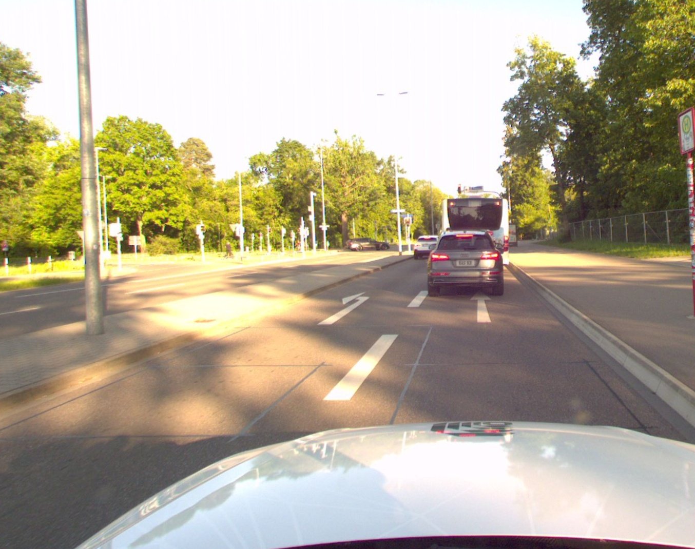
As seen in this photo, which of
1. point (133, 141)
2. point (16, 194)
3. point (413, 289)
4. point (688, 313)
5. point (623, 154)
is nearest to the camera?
point (688, 313)

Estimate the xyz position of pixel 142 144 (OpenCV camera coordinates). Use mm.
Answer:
(-28573, -19160, 81111)

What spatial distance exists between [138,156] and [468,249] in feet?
261

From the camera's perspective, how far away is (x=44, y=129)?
41.8 metres

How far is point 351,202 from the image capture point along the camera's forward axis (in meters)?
75.0

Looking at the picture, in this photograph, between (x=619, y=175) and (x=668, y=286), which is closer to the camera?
(x=668, y=286)

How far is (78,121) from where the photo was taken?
820 cm

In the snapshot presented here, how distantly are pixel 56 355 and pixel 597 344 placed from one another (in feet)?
22.1

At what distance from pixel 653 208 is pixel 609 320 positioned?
2493 cm

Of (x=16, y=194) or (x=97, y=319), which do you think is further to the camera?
(x=16, y=194)

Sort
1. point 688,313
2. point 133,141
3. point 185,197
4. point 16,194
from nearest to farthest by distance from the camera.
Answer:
point 688,313 → point 16,194 → point 133,141 → point 185,197

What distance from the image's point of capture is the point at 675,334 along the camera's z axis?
554 centimetres

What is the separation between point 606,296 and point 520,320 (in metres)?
2.23

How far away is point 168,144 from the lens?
272 ft

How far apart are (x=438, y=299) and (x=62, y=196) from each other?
81.2m

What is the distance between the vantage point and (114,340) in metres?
7.85

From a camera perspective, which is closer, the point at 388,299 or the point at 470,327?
the point at 470,327

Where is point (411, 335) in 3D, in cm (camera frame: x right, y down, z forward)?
(104, 91, 758)

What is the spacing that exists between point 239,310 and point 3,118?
34.3 metres

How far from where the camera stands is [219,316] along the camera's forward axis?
9.77 metres

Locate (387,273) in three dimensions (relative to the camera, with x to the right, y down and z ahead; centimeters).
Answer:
(179, -6, 2036)

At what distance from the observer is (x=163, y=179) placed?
82998 millimetres

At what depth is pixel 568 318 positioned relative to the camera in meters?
8.15
